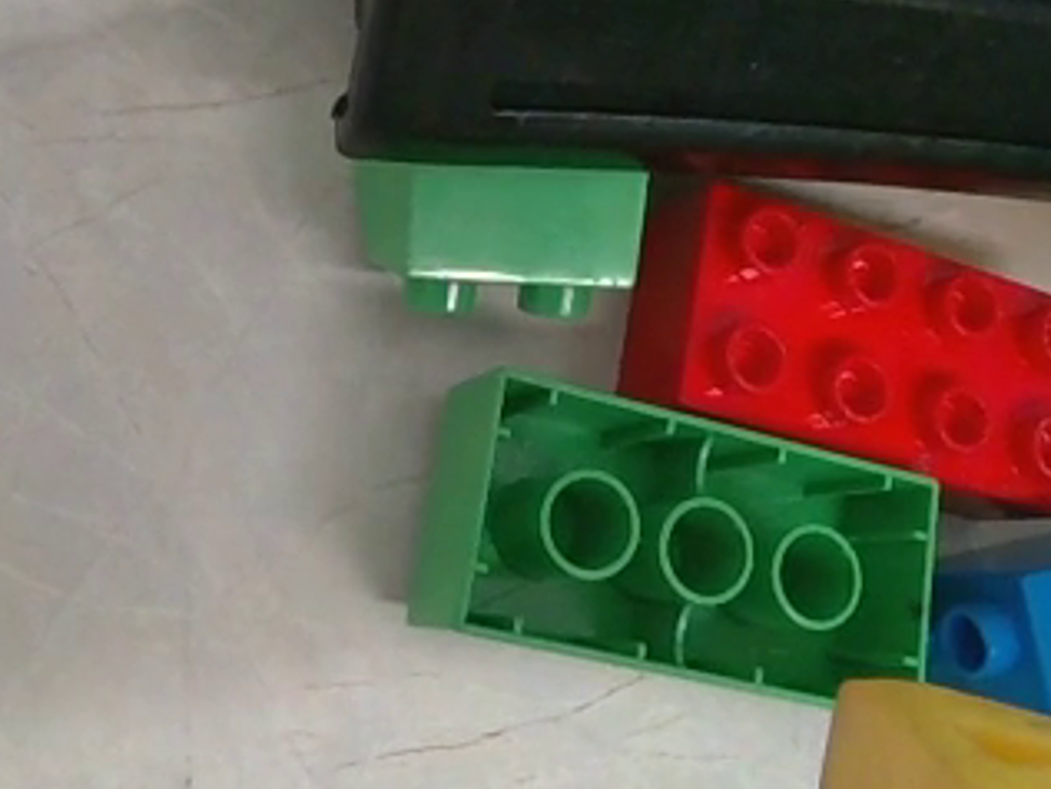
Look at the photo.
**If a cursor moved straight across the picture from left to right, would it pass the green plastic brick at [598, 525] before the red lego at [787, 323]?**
yes

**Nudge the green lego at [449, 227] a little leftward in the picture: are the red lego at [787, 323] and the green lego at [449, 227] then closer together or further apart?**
further apart

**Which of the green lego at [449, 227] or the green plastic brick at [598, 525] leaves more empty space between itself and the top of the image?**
the green plastic brick

